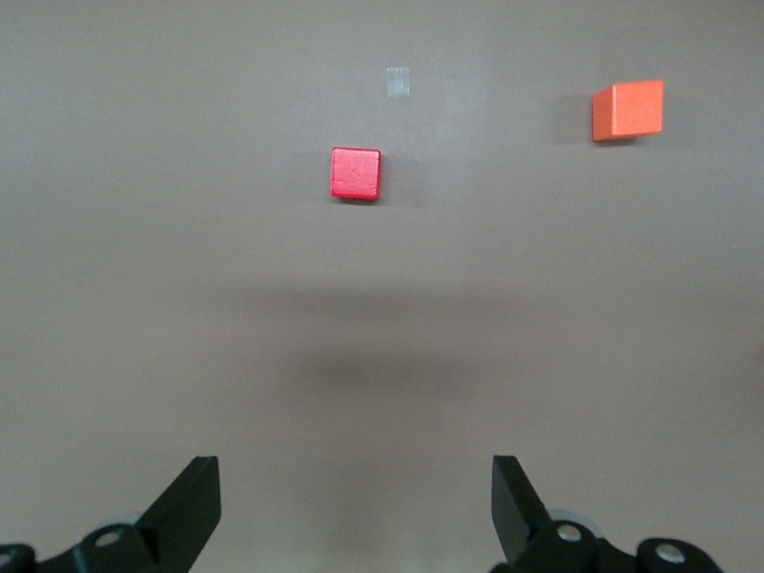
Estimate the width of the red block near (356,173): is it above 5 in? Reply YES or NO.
NO.
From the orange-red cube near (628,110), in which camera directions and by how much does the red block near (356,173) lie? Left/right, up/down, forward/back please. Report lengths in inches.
Left: 10.7 in, down: 2.4 in and forward: 0.6 in.
